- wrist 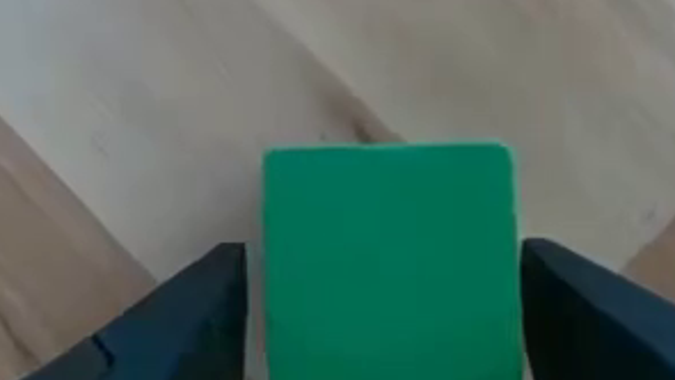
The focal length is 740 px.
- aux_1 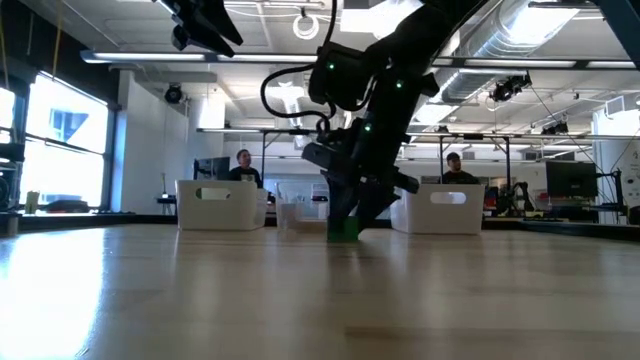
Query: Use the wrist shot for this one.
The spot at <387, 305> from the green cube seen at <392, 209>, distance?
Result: 1.2 centimetres
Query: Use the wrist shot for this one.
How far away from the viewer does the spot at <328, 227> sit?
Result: 9.7 centimetres
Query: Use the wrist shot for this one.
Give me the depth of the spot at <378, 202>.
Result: 9.7 centimetres
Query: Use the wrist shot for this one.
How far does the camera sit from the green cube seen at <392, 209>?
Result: 9.7 centimetres
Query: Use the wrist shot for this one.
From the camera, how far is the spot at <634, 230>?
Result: 11.6 centimetres
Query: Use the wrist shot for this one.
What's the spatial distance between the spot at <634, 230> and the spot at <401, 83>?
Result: 4.2 centimetres
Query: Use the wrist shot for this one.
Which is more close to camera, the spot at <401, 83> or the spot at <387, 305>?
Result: the spot at <387, 305>
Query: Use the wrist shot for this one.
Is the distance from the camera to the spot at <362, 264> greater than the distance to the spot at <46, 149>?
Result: no
